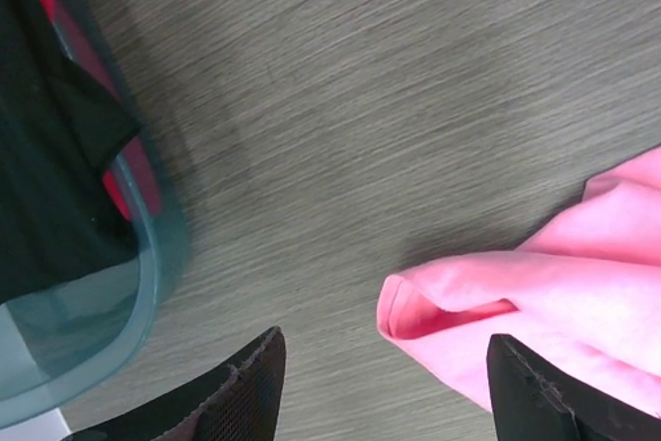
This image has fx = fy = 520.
How far are the gripper fingertips from the black cloth @ (51, 129)? 187 millimetres
